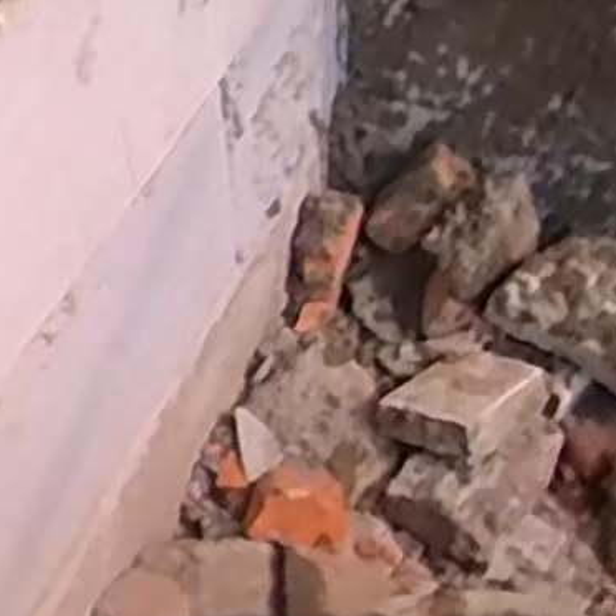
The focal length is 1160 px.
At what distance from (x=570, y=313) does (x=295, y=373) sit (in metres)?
0.239

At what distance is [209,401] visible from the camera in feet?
3.328

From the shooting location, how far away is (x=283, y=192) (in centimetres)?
104.4

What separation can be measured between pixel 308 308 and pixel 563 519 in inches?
11.42

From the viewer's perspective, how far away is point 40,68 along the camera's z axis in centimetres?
57.9

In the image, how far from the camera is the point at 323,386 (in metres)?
1.038

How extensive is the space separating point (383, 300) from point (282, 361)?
0.403ft

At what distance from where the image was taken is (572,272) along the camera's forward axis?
103.3 cm

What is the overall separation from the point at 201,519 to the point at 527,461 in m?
0.274

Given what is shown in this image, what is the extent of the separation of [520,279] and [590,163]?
14.8 cm

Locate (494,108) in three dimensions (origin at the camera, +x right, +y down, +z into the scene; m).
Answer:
(0.172, -0.186, 1.089)

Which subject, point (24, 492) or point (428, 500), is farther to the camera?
point (428, 500)

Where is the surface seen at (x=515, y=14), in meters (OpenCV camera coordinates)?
(0.180, -0.257, 1.017)

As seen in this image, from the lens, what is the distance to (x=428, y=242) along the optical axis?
104.5cm

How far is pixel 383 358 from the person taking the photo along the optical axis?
1.099 metres

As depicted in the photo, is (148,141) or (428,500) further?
(428,500)

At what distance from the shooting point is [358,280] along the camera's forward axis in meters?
1.134

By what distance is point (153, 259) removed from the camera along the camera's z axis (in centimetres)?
79.3

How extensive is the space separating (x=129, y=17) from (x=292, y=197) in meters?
0.426

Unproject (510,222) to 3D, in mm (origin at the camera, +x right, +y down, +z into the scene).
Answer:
(175, -76, 1034)
